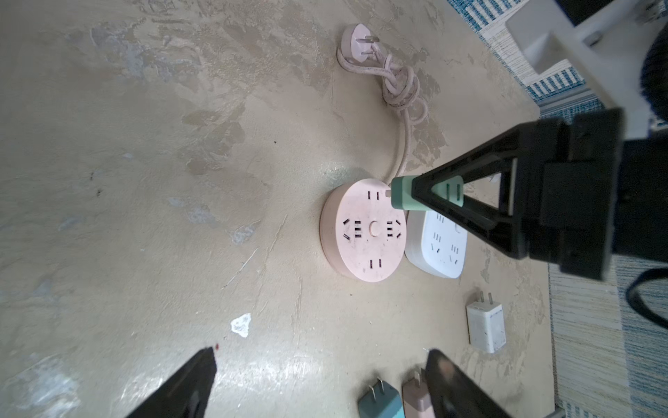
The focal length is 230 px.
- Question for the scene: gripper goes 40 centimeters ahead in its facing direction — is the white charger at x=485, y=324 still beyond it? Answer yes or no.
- No
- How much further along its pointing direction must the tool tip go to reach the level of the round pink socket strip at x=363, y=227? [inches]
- 5.5 inches
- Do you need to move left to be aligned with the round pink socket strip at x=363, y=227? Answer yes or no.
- No
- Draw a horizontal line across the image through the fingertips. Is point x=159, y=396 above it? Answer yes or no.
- No
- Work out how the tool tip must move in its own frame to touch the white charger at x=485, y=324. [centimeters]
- Right 24.7 centimeters, down 21.8 centimeters, forward 16.8 centimeters
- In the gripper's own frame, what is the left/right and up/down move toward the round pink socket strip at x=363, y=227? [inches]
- Right 1.8 inches, down 1.6 inches
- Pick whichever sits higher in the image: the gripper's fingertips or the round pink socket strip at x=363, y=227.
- The round pink socket strip at x=363, y=227
